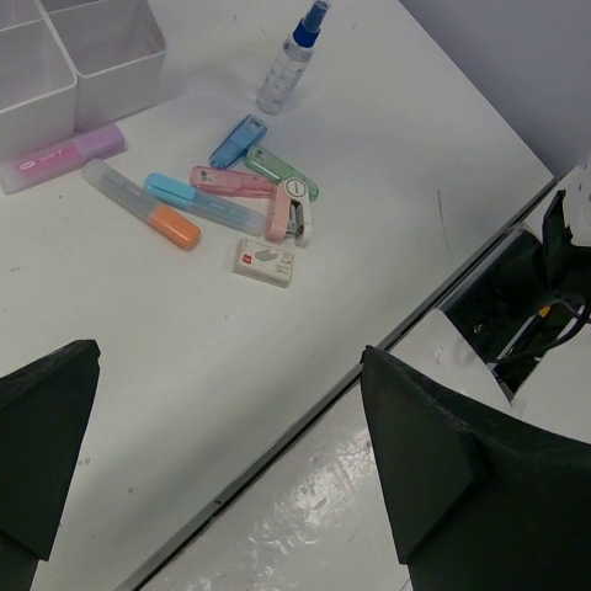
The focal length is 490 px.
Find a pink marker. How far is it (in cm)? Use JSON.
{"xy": [51, 163], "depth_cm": 41.2}
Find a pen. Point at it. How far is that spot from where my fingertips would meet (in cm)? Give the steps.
Where the fingertips would meet: pixel (226, 354), depth ≈ 14.9 cm
Pen: pixel (176, 193), depth ≈ 44.2 cm
Ahead = object depth - fingertip depth = 44.2 - 14.9 = 29.3 cm
Right of the fingertips ≈ -5.8 cm
Down from the fingertips ≈ -11.3 cm
Total distance = √(ahead² + right² + down²) = √(29.3² + (-5.8)² + (-11.3)²) = 31.9 cm
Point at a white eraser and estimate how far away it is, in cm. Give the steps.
Position in the image: (259, 261)
Edge pixels: (237, 254), (291, 271)
Apparent size = √((291 - 237)² + (271 - 254)²) = 57 px
True size ≈ 5.4 cm
Depth = focal length · true size / apparent size = 490 · 5.4 / 57 = 46.4 cm
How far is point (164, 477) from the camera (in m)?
0.366
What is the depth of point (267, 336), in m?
0.438
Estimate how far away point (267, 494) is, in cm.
38.1
